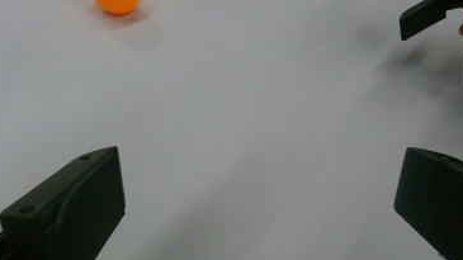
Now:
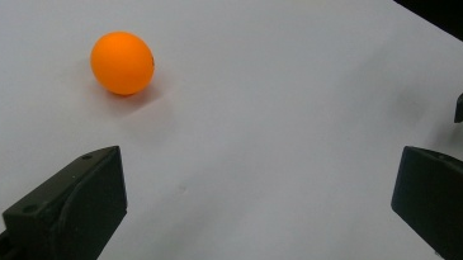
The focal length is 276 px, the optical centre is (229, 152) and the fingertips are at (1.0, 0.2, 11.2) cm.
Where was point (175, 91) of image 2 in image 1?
[161, 14]
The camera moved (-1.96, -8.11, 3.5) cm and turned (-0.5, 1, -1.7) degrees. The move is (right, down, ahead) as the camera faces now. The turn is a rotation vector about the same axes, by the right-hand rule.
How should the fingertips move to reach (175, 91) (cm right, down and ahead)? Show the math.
Same point in image 1: (161, 14)
Lens distortion: small
With the camera's turn undone = (161, 14) rotated by (0.5, -1, 1.7) degrees = (160, 8)
Parallax in y = 8 - 91 = -83 px
Pixels from centre = 8 - 152 = -144 px
Depth = (focal length * move down - pixels from centre * move ahead) / parallax = (276 * (-8.11) - (-144) * 3.5) / (-83) = (-2238.36 - (-504)) / (-83) = -1734.36 / (-83) = 20.9 cm
Right of the camera = (x - centre x) * depth / focal length = (175 - 229) * 20.9 / 276 = -4.1 cm
Down from the camera = (y - centre y) * depth / focal length = (91 - 152) * 20.9 / 276 = -4.6 cm
Offset = (right, down, depth) - fingertips = (-4.1, -4.6, 20.9) - (1.0, 0.2, 11.2) = (-5.1, -4.8, 9.7) cm
Between the fingers? no
